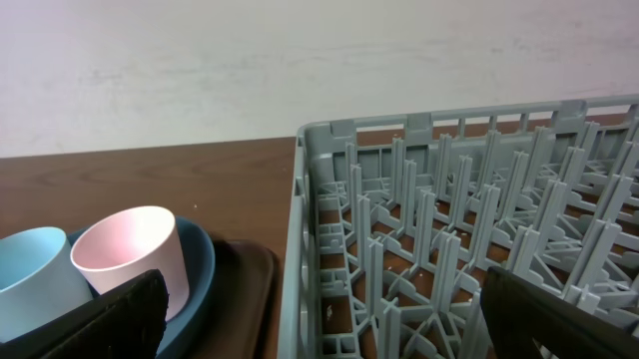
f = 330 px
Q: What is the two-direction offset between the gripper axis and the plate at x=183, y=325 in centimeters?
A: Left 9.5 cm, then down 11.9 cm
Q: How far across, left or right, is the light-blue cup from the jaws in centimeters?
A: Left 19.6 cm
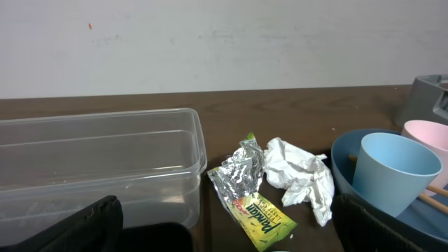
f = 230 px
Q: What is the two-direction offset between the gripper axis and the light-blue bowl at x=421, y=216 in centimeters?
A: Right 24.2 cm, then down 15.0 cm
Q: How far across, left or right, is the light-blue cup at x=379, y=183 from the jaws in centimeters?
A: Right 16.7 cm
